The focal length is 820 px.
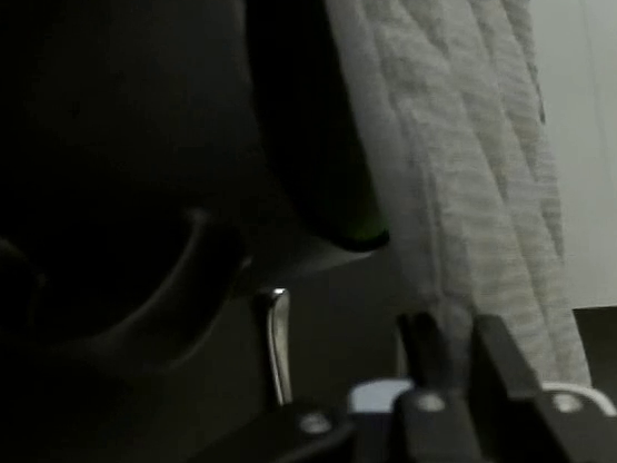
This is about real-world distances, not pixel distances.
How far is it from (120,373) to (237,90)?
66 millimetres

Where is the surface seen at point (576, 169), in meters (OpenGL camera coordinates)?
(0.212, 0.048, -0.654)

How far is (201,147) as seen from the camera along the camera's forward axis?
17.6cm

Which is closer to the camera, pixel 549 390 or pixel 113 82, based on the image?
pixel 549 390

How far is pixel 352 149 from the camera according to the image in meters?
0.197

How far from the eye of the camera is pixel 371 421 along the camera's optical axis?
13.0cm

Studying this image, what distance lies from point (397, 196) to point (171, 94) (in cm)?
5.5

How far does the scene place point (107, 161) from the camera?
0.611 ft

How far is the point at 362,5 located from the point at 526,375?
7.1cm

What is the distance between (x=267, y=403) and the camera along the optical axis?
0.345 meters

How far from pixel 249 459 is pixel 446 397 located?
0.035 m

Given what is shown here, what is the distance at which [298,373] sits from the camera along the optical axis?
368mm

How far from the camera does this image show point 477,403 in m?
0.150

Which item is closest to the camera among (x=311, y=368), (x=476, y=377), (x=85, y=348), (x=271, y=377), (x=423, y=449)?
(x=423, y=449)

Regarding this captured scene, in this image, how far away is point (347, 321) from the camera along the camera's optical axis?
41.4 centimetres

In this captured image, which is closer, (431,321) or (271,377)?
(431,321)

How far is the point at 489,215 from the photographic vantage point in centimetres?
16.7

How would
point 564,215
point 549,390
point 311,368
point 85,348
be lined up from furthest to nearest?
point 564,215 → point 311,368 → point 85,348 → point 549,390

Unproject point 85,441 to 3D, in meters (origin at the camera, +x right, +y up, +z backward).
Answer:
(-0.071, -0.067, -0.254)

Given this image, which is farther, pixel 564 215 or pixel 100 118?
pixel 564 215

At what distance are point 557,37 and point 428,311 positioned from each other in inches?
21.23

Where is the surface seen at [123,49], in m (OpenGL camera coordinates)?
(-0.040, 0.040, -0.181)

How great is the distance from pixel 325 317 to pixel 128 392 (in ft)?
0.458
